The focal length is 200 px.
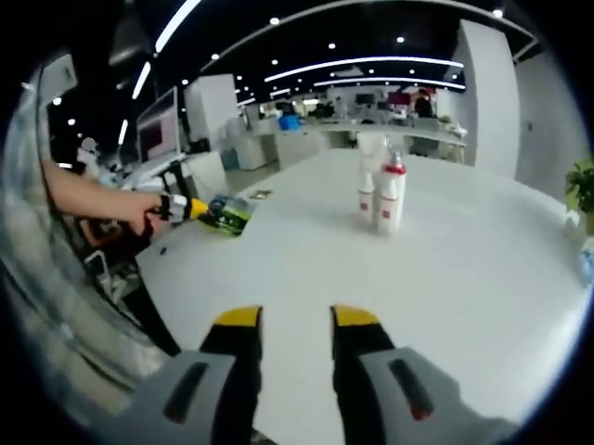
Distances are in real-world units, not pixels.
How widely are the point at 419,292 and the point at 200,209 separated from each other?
0.468m

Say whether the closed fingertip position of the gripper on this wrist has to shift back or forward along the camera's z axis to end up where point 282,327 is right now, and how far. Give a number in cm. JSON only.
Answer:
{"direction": "forward", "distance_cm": 9.0}

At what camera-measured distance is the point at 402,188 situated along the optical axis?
1.012ft

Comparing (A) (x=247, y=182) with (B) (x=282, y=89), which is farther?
(B) (x=282, y=89)

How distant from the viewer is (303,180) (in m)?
0.676

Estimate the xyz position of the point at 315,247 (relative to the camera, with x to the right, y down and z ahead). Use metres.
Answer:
(0.033, 0.047, 0.349)

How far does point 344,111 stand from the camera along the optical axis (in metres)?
5.020

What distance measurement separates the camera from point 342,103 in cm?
491.4

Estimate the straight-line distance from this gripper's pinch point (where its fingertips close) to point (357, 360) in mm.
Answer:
75

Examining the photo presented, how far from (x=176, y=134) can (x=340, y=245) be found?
1.856 ft

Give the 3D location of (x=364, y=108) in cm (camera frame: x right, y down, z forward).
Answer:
(195.3, -329.2, 471.2)

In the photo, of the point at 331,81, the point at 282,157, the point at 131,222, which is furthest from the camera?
the point at 331,81

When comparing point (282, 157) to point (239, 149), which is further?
point (239, 149)

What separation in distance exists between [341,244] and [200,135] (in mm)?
4757

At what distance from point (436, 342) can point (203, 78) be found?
199.40 inches

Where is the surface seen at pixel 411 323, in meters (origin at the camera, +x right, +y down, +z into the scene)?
(0.143, 0.127, 0.186)

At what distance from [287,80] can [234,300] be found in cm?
627.2

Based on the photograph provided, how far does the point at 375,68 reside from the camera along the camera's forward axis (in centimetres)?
399.9

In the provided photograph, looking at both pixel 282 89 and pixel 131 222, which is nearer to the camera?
pixel 131 222

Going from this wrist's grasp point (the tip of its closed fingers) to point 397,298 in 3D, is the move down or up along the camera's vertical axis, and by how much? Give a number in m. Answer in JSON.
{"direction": "down", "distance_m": 0.050}

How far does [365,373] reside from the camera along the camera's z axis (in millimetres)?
46

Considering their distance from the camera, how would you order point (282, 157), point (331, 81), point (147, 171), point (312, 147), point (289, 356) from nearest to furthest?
point (289, 356) → point (147, 171) → point (312, 147) → point (282, 157) → point (331, 81)

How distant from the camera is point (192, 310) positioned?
247mm

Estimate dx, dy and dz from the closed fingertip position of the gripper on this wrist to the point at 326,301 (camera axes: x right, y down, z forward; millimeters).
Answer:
(28, 53, 117)

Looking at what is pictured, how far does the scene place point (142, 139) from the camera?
0.568 metres

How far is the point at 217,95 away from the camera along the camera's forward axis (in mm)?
3549

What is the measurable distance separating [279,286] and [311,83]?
621.4 centimetres
